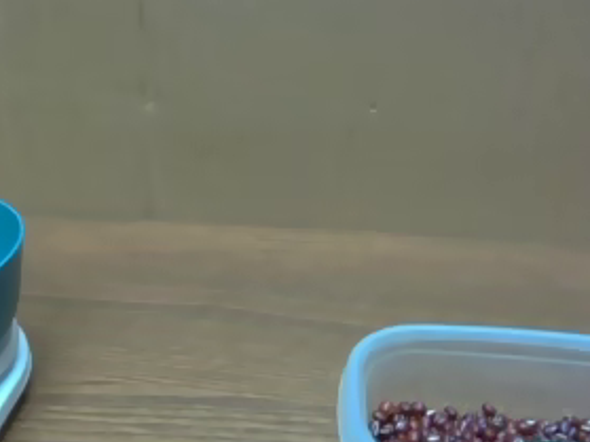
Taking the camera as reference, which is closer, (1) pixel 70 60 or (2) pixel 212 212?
(1) pixel 70 60

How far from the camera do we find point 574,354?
0.35m

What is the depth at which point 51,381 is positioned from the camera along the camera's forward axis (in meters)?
0.41

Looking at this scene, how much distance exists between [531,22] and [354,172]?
0.568 feet

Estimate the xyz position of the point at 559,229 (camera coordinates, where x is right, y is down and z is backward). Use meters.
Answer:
(0.214, 0.008, -0.617)

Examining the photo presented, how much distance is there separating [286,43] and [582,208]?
276 millimetres

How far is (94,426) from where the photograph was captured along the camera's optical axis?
0.37m

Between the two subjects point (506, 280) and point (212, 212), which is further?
point (212, 212)

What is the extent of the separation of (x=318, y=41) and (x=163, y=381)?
305 mm

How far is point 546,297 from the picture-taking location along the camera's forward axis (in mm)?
539

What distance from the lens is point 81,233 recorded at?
60.7 centimetres

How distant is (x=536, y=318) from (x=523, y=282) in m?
0.05

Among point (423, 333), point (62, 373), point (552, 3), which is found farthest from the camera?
point (552, 3)

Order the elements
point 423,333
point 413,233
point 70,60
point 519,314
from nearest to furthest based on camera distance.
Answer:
point 423,333 → point 519,314 → point 70,60 → point 413,233

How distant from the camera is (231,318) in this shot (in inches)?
19.25

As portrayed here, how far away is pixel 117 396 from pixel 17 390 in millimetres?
59

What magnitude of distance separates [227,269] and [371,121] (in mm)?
172

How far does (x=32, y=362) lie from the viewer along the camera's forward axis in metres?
0.42

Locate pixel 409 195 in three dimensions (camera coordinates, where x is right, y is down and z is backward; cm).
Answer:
(9.3, -2.1, -61.5)

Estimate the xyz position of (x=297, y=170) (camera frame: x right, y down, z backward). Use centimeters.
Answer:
(-0.1, -4.4, -61.3)

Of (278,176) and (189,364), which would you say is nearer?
(189,364)

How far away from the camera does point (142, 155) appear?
0.62m

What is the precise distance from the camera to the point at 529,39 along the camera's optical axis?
56.0 centimetres
